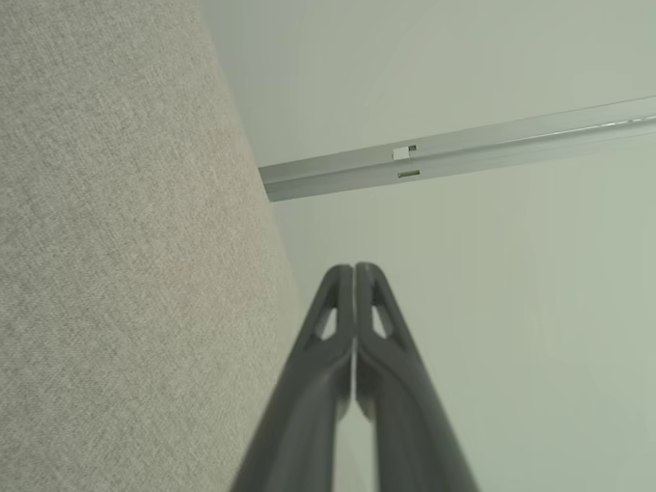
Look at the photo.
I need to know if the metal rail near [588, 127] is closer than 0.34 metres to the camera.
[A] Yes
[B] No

B

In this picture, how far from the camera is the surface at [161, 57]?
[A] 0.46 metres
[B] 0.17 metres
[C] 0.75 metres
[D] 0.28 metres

D

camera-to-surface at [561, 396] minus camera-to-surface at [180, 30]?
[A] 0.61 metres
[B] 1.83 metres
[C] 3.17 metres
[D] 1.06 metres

A

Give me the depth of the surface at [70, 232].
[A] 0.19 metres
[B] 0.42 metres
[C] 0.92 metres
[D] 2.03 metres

A

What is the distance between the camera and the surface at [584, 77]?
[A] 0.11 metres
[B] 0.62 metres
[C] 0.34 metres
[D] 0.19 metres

B

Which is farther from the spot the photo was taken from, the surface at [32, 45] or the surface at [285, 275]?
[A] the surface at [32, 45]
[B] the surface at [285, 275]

B

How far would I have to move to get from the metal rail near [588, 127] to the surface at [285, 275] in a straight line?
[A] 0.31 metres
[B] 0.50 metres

B

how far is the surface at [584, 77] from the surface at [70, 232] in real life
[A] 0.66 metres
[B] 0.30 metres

A

